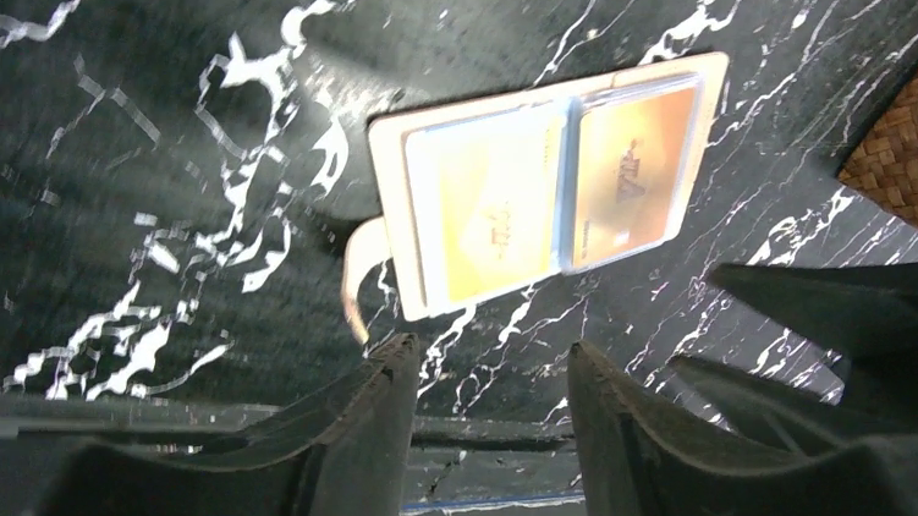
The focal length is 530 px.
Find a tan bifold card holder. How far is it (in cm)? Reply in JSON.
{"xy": [536, 179], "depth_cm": 22.4}
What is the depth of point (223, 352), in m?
0.227
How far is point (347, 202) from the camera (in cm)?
20.5
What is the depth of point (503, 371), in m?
0.326
